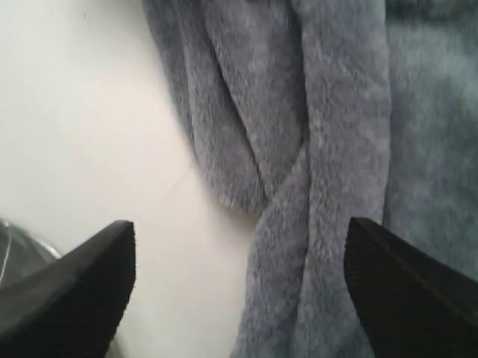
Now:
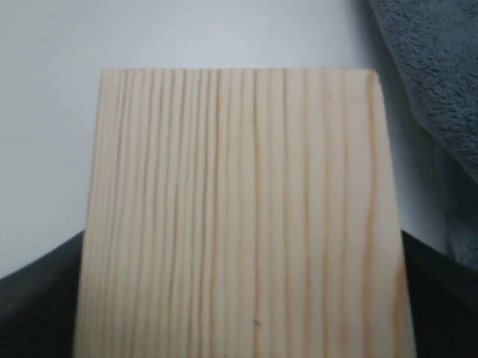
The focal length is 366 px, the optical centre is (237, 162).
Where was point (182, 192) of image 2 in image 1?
out of view
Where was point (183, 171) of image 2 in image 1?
out of view
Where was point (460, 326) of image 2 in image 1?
on the gripper
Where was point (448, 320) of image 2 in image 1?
on the gripper
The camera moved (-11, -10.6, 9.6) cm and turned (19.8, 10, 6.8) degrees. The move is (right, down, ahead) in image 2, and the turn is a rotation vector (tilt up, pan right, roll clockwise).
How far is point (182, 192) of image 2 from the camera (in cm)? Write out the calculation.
Same point in image 1: out of view, so can't triangulate
Depth by eye ≈ 7.5 cm
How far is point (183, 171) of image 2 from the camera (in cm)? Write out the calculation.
Same point in image 1: out of view, so can't triangulate
Depth by eye ≈ 7.6 cm
